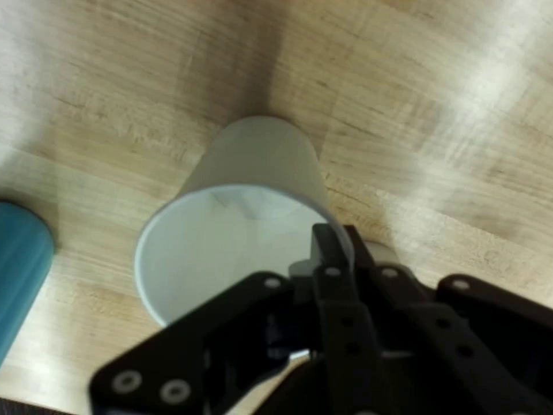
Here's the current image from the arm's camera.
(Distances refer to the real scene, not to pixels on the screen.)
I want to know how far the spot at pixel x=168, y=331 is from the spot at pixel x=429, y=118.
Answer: About 0.166 m.
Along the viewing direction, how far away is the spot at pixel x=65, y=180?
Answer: About 0.222 m.
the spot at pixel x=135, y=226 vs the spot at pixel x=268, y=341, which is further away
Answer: The spot at pixel x=135, y=226.
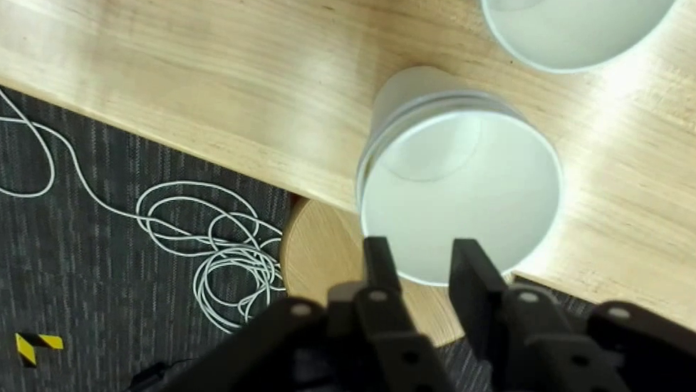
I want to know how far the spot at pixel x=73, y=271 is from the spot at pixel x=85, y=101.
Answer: About 1.400 m.
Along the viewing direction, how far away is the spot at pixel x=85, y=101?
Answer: About 0.306 m.
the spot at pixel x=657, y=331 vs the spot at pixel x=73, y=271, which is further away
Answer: The spot at pixel x=73, y=271.
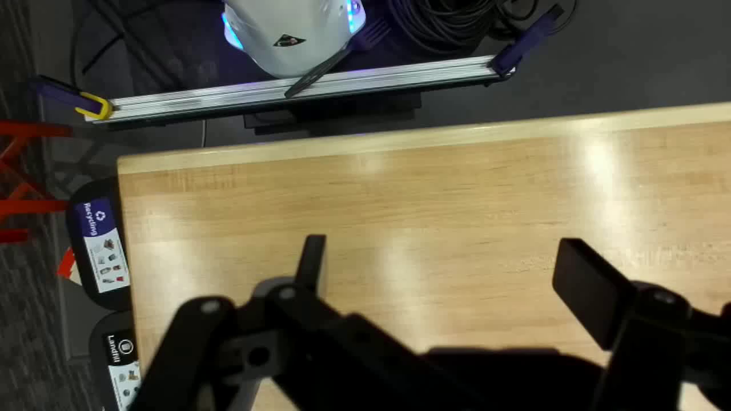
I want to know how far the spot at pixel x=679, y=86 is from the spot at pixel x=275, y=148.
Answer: About 1.601 m.
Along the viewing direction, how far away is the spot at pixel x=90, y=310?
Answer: About 1.738 m.
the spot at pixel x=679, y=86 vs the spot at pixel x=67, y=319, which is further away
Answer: The spot at pixel x=67, y=319.
